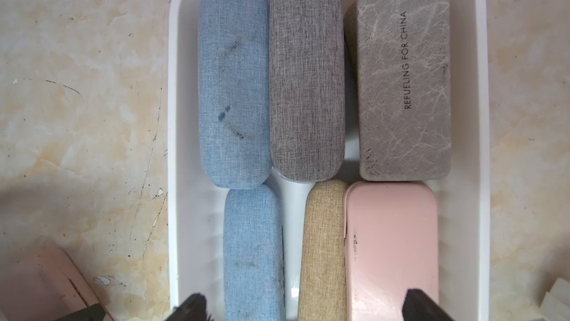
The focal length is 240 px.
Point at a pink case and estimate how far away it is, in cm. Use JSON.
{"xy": [389, 211], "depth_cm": 20.0}
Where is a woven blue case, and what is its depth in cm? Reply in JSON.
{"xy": [234, 19], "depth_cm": 20.8}
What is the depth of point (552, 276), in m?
0.250
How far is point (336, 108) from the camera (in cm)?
19.7
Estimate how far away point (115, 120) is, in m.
0.290
